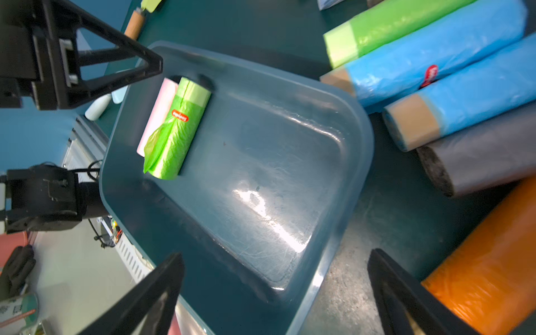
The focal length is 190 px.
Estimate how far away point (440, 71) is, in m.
0.165
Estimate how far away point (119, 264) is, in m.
0.373
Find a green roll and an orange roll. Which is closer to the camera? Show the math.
Green roll: at (170, 140), depth: about 28.1 cm
Orange roll: at (483, 282), depth: about 13.3 cm
Compare the depths: 13.3 < 28.1
Answer: orange roll
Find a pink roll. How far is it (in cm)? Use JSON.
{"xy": [168, 88], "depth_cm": 30.2}
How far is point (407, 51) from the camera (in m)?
0.167
